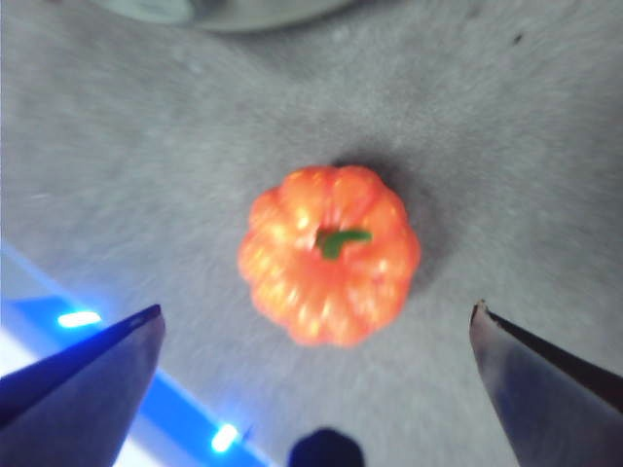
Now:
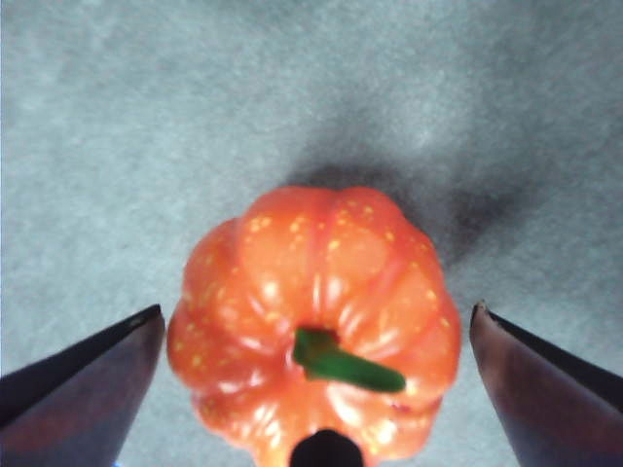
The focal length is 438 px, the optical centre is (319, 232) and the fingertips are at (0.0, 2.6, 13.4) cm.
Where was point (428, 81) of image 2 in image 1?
[399, 108]
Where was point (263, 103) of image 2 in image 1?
[298, 126]
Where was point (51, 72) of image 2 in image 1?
[166, 111]
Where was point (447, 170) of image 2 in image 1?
[412, 163]
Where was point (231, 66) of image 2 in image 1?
[279, 105]
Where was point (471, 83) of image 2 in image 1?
[425, 109]
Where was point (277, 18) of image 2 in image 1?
[308, 76]
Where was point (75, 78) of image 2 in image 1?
[181, 115]
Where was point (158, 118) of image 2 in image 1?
[232, 137]
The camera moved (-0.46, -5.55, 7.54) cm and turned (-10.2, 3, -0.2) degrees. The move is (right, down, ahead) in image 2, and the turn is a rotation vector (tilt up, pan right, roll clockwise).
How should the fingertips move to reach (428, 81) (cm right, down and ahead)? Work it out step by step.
Same point in image 1: (399, 108)
Lens distortion: small
Without the rotation = (399, 108) rotated by (10.2, -3, 0.2) degrees = (381, 20)
Parallax in y = 20 - 81 = -61 px
Pixels from centre = 20 - 232 = -212 px
Depth = (focal length * move down - pixels from centre * move ahead) / parallax = (438 * (-5.55) - (-212) * 7.54) / (-61) = (-2430.9 - (-1598.48)) / (-61) = -832.42 / (-61) = 13.6 cm
Right of the camera = (x - centre x) * depth / focal length = (428 - 319) * 13.6 / 438 = 3.4 cm
Down from the camera = (y - centre y) * depth / focal length = (81 - 232) * 13.6 / 438 = -4.7 cm
From the fingertips = (right, down, depth) - fingertips = (3.4, -4.7, 13.6) - (0.0, 2.6, 13.4) = (3.4, -7.3, 0.2) cm
Between the fingers? no
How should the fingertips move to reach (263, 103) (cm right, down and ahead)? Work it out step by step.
Same point in image 1: (298, 126)
Lens distortion: small
Without the rotation = (298, 126) rotated by (10.2, -3, 0.2) degrees = (273, 38)
Parallax in y = 38 - 103 = -65 px
Pixels from centre = 38 - 232 = -194 px
Depth = (focal length * move down - pixels from centre * move ahead) / parallax = (438 * (-5.55) - (-194) * 7.54) / (-65) = (-2430.9 - (-1462.76)) / (-65) = -968.14 / (-65) = 14.9 cm
Right of the camera = (x - centre x) * depth / focal length = (263 - 319) * 14.9 / 438 = -1.9 cm
Down from the camera = (y - centre y) * depth / focal length = (103 - 232) * 14.9 / 438 = -4.4 cm
From the fingertips = (right, down, depth) - fingertips = (-1.9, -4.4, 14.9) - (0.0, 2.6, 13.4) = (-1.9, -7.0, 1.5) cm
Between the fingers? no
